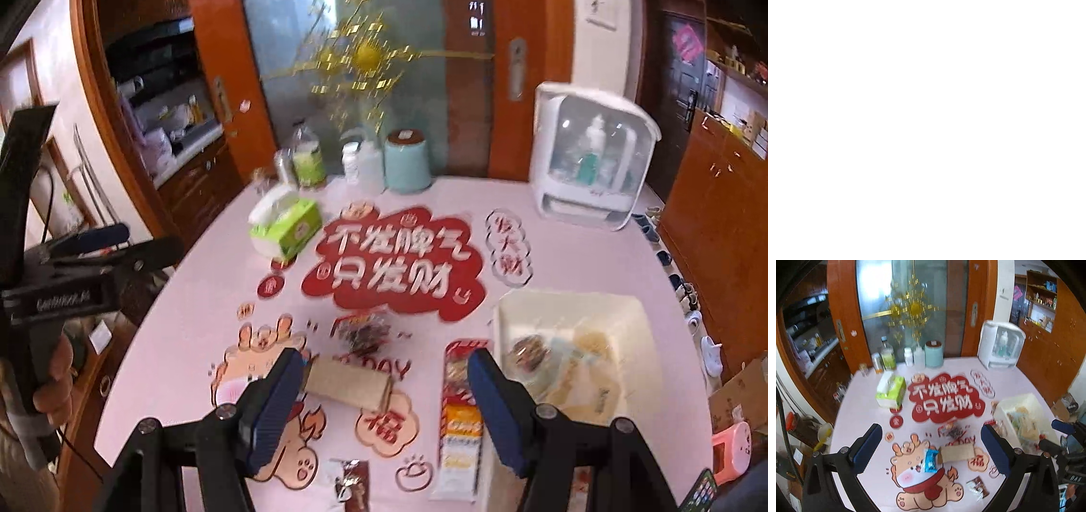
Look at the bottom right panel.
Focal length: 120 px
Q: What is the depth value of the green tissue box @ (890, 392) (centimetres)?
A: The green tissue box @ (890, 392) appears at a camera distance of 44.7 centimetres.
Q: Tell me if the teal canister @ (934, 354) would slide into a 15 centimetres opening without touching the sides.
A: Yes.
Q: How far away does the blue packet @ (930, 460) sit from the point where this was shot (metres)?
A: Looking through the camera, the blue packet @ (930, 460) is about 0.313 metres away.
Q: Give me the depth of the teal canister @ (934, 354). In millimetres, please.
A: Along the camera's viewing axis, the teal canister @ (934, 354) is 607 millimetres out.
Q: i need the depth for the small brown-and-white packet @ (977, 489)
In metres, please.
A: In camera coordinates, the small brown-and-white packet @ (977, 489) has a depth of 0.254 metres.
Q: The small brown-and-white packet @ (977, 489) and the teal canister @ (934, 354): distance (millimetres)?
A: The distance from the small brown-and-white packet @ (977, 489) to the teal canister @ (934, 354) is 624 millimetres.
